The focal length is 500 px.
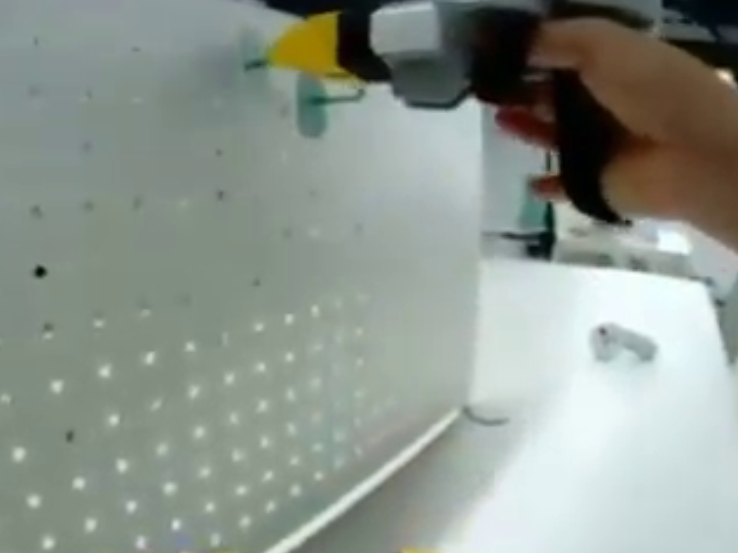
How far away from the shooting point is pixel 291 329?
1.032ft

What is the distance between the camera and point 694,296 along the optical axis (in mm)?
1315

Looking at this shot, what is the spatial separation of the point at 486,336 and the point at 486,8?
78.3 cm

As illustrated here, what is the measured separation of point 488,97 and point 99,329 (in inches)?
8.06

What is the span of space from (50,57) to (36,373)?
0.457ft

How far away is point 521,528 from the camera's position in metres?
0.355

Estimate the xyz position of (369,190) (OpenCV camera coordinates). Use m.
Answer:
(0.001, -0.064, 0.372)

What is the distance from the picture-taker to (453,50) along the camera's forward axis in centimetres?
18.4

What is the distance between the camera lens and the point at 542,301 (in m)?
1.203

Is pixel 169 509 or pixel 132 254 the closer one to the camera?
pixel 132 254

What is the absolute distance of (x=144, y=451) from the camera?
0.226 meters

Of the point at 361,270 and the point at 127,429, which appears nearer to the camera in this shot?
the point at 127,429

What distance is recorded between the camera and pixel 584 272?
1697mm

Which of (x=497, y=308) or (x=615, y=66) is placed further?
(x=497, y=308)

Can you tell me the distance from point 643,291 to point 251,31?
1.456m

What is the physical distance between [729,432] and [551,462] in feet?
0.896

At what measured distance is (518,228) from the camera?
2194mm

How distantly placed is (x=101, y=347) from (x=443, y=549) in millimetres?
284

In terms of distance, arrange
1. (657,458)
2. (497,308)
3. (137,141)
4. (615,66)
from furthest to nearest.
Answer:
(497,308), (657,458), (137,141), (615,66)

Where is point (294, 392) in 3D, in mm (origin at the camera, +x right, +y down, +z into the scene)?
(-49, 77, 322)

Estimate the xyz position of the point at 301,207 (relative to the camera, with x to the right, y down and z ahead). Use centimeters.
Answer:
(-4.2, -4.4, 31.1)

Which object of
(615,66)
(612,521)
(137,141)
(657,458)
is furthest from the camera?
(657,458)

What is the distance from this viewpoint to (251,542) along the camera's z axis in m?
0.298
